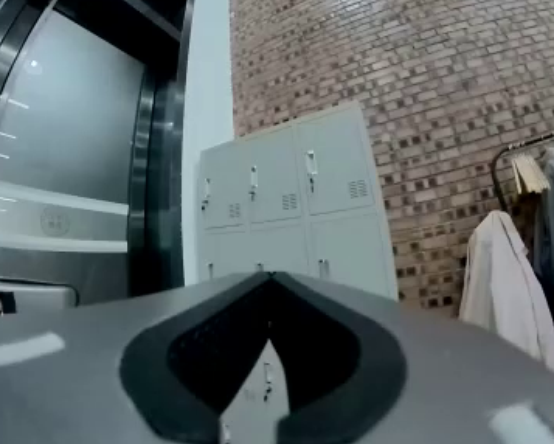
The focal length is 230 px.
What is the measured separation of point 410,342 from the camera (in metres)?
0.059

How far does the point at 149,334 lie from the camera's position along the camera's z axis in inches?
2.45

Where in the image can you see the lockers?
(292, 199)

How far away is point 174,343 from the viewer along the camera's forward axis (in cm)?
6.2

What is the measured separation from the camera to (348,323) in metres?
0.071

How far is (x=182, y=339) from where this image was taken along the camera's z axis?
0.065 metres
